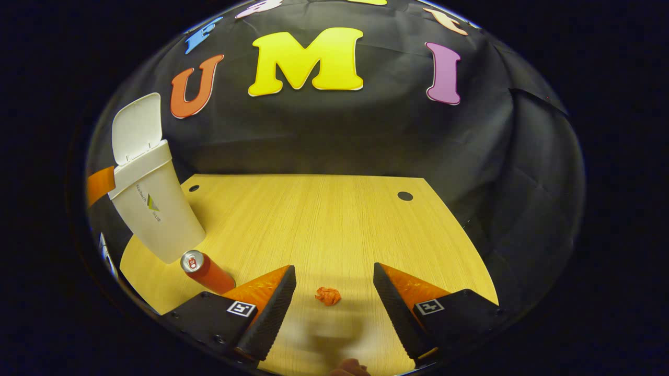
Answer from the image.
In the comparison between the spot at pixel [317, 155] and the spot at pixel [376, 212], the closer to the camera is the spot at pixel [376, 212].
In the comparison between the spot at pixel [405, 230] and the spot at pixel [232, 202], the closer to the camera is the spot at pixel [405, 230].
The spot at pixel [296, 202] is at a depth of 48.6 centimetres.
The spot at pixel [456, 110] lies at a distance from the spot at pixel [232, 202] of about 84.4 centimetres.
